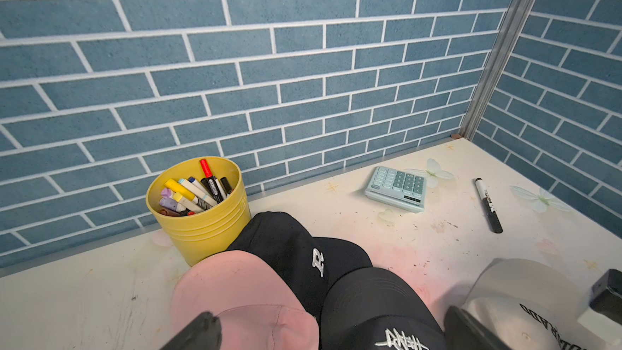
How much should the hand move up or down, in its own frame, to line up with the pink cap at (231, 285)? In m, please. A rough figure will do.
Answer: down by 0.14
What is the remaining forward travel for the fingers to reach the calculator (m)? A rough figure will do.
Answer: 0.39
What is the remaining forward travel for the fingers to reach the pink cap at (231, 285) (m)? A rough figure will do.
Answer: 0.13
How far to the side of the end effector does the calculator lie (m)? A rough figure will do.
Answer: right by 0.14
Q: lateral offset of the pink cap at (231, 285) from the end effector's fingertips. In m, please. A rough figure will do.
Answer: left by 0.12
